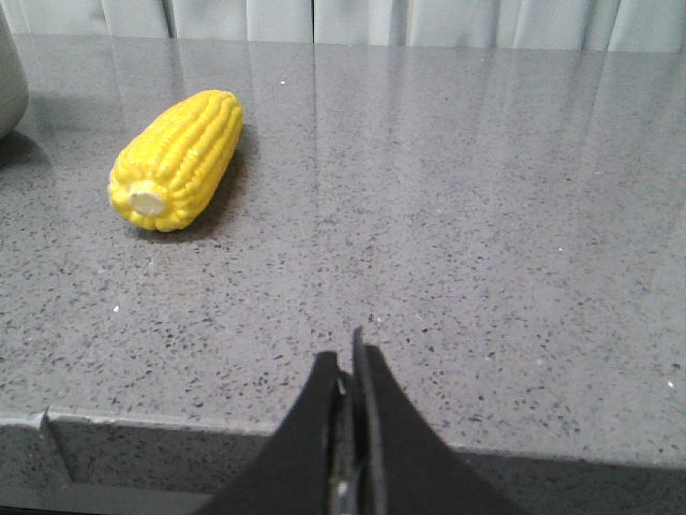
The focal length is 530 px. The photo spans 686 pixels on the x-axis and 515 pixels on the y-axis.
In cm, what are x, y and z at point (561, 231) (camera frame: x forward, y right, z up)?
(29.8, 12.4, 0.8)

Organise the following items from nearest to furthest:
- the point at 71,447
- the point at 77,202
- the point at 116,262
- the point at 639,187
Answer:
the point at 71,447, the point at 116,262, the point at 77,202, the point at 639,187

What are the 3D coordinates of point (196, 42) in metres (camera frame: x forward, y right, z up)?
(0.724, -0.195, 0.276)

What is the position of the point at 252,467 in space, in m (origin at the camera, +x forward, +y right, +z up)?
(0.072, -0.012, -0.030)

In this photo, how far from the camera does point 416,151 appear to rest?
397 mm

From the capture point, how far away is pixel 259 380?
0.659ft

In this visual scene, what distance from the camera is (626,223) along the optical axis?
1.002 feet

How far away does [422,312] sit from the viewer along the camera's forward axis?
23.5cm

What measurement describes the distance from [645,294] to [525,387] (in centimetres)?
9.4

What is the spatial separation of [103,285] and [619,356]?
228 mm

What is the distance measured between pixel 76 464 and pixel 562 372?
185 mm

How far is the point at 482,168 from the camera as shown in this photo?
14.54 inches

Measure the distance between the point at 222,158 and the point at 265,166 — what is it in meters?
0.056

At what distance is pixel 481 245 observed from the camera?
0.284 meters

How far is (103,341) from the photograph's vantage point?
21.8cm

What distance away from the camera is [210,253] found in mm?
275

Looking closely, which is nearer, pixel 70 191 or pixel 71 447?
pixel 71 447

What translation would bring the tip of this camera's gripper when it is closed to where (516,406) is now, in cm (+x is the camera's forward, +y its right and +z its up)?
(7.6, 6.1, -2.6)

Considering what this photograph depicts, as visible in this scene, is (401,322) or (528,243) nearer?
(401,322)

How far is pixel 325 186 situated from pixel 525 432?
206mm

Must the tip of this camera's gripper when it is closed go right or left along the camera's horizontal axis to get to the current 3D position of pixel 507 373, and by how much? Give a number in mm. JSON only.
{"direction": "right", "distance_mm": 62}

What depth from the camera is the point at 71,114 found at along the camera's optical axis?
459 mm

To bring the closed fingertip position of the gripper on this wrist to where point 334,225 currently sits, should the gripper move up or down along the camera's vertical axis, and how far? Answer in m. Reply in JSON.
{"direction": "up", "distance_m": 0.043}

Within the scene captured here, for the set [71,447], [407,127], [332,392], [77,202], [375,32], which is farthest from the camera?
[375,32]

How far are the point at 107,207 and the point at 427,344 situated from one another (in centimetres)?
21.1

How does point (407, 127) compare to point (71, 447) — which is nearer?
point (71, 447)

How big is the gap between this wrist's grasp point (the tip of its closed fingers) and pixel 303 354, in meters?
0.098
